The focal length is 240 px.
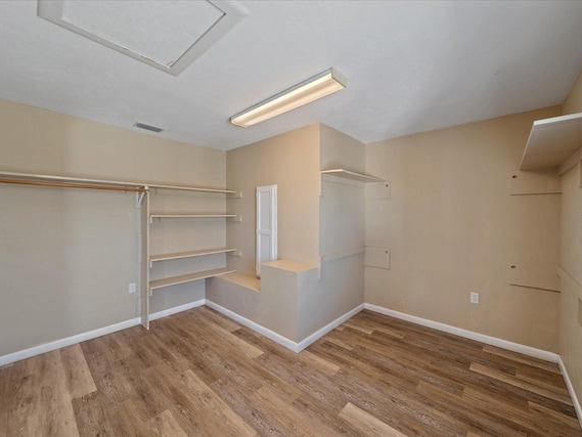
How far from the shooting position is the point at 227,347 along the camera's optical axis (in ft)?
8.60

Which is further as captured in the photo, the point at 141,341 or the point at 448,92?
the point at 141,341

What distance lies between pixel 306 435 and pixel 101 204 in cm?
307

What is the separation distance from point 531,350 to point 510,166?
73.2 inches

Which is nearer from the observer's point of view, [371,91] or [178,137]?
[371,91]

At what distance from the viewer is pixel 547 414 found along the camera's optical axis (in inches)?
67.6

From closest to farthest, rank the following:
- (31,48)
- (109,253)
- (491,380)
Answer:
1. (31,48)
2. (491,380)
3. (109,253)

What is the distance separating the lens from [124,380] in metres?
2.12

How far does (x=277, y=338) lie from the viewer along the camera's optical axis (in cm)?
272

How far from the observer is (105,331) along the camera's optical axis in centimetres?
288

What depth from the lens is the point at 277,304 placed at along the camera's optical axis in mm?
2734

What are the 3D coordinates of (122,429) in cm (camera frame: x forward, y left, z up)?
(164, 112, -140)

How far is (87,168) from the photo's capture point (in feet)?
9.07

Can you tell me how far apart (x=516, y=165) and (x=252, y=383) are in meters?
3.30

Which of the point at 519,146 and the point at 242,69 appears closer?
the point at 242,69

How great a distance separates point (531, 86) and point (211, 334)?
12.8 ft

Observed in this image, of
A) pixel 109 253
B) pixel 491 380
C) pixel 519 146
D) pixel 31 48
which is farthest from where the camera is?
pixel 109 253

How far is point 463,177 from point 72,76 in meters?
3.84

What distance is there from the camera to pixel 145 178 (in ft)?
10.5

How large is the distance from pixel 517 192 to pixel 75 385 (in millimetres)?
4449

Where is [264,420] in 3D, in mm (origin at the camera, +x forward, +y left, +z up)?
(1713, 184, -1411)

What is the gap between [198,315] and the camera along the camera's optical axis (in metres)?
3.43

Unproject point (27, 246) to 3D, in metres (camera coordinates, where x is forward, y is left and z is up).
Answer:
(2.42, 2.58, -0.27)
